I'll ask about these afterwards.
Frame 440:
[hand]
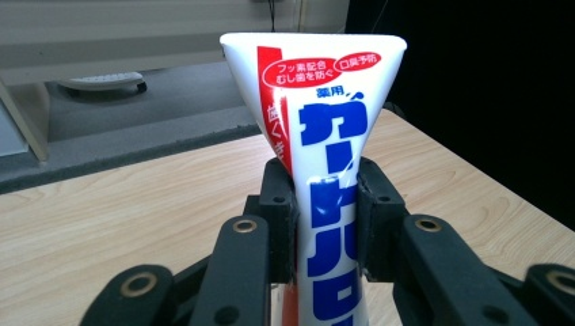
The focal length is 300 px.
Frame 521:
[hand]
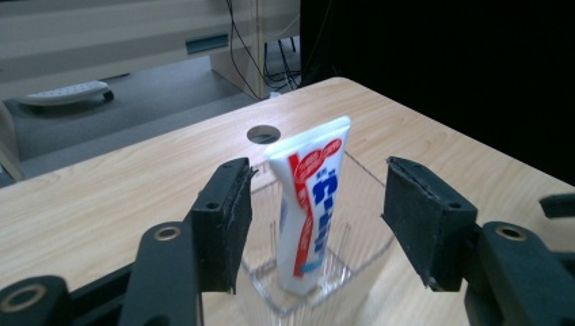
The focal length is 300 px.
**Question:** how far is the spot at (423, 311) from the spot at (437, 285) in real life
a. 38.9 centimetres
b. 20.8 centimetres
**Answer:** b

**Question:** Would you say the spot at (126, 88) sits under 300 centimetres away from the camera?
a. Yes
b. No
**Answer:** a

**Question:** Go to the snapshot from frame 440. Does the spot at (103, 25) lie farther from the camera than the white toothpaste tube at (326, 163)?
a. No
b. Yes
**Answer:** b

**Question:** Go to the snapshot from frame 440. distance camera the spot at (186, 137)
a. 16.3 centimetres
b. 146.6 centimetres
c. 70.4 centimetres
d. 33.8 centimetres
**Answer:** b

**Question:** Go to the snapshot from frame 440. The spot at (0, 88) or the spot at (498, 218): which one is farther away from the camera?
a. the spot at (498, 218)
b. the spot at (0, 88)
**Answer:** b

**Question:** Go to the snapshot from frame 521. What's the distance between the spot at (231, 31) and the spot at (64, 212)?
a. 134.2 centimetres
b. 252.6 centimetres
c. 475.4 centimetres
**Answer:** a

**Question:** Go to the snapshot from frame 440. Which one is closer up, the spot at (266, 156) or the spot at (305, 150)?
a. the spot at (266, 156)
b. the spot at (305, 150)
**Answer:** b

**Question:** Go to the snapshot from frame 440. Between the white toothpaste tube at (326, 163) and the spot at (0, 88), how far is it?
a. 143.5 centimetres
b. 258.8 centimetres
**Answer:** a

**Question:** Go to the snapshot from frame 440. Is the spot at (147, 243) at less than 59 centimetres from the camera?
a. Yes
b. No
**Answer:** a

